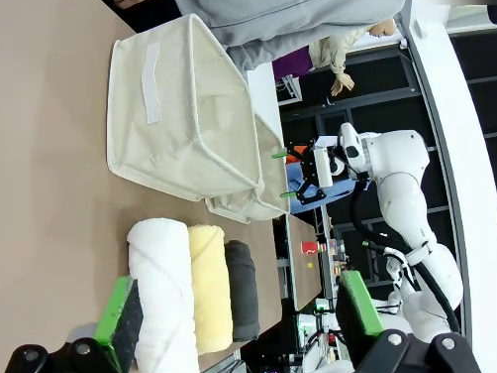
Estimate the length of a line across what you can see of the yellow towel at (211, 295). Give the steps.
Physical size ≈ 20.8 cm
Edges: (206, 226), (215, 351)
Apparent size = √((215 − 206)² + (351 − 226)²) = 125 px
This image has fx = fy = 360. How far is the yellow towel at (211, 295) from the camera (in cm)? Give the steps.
Distance = focal length × physical size ÷ apparent size = 360 × 20.8 ÷ 125 = 59.9 cm
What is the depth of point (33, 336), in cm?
28.9
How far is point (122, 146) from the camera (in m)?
0.47
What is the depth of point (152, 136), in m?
0.45
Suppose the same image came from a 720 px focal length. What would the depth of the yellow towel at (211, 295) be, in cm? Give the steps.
Distance = focal length × physical size ÷ apparent size = 720 × 20.8 ÷ 125 = 119.8 cm
